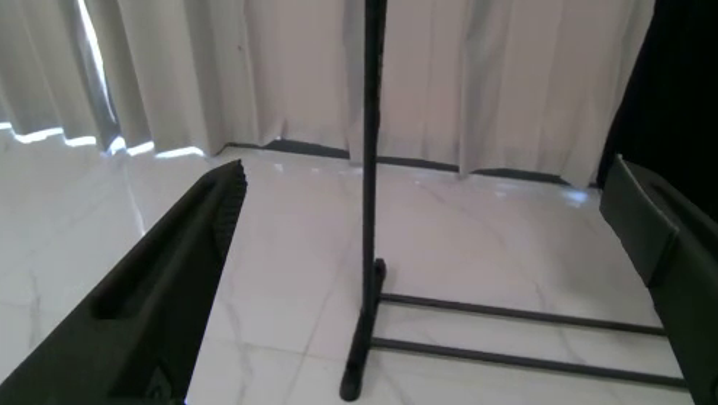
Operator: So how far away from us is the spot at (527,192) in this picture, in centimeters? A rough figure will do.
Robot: 160 centimeters
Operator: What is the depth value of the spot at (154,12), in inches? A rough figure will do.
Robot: 60 inches
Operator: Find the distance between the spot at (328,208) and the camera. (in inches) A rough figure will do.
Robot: 59 inches
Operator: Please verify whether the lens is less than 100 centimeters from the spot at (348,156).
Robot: nope
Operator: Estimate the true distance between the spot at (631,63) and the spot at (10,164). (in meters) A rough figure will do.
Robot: 2.07 meters
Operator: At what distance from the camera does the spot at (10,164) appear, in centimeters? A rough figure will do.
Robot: 168 centimeters
